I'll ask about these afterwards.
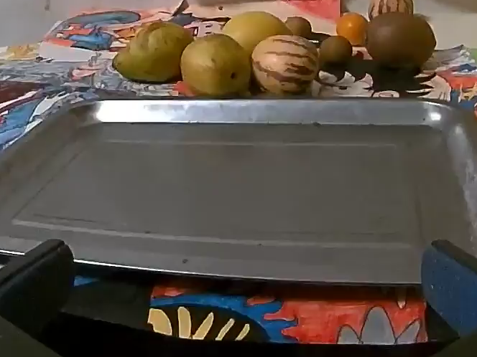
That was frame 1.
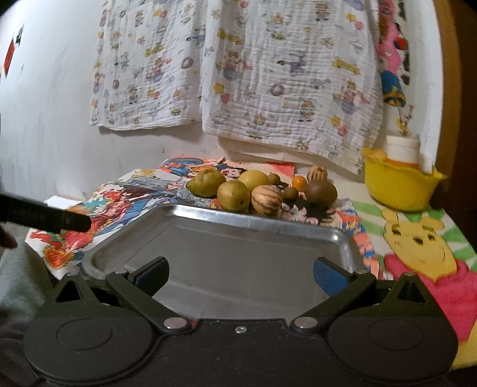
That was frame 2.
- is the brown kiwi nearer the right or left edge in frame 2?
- right
